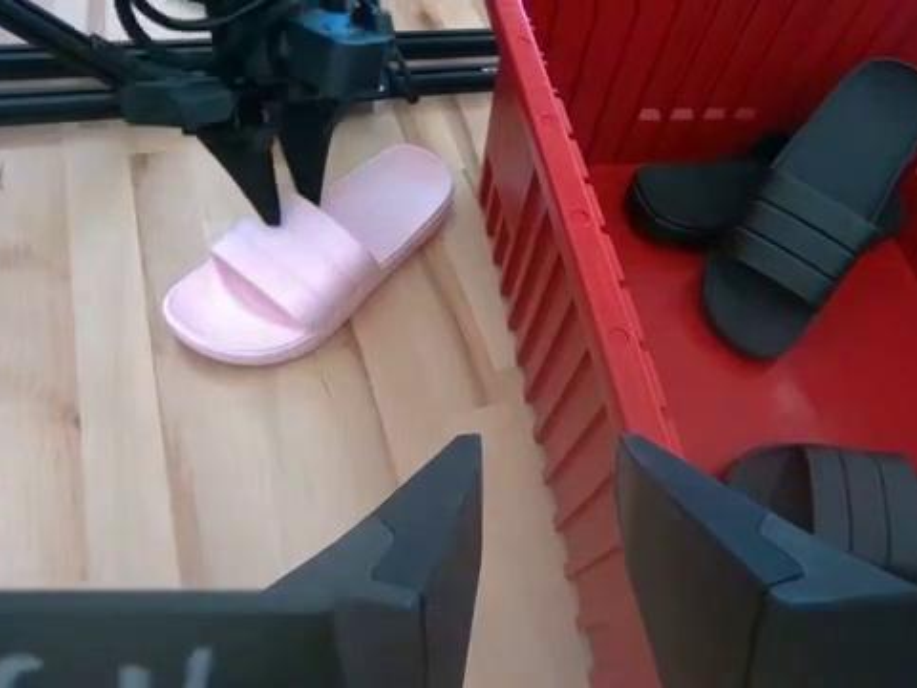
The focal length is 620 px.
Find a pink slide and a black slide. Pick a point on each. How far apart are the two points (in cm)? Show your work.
Pink slide: pixel (266, 299), depth ≈ 43.4 cm
Black slide: pixel (780, 264), depth ≈ 47.1 cm
Difference in the image plane ≈ 37.7 cm
Depth difference = 47.1 - 43.4 = 3.7 cm
Straight-line distance = sqrt(difference in the image plane^2 + depth difference^2) = sqrt(37.7^2 + 3.7^2) = 37.9 cm
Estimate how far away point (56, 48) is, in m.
0.461
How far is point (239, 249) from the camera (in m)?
0.433
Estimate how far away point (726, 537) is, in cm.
6.9
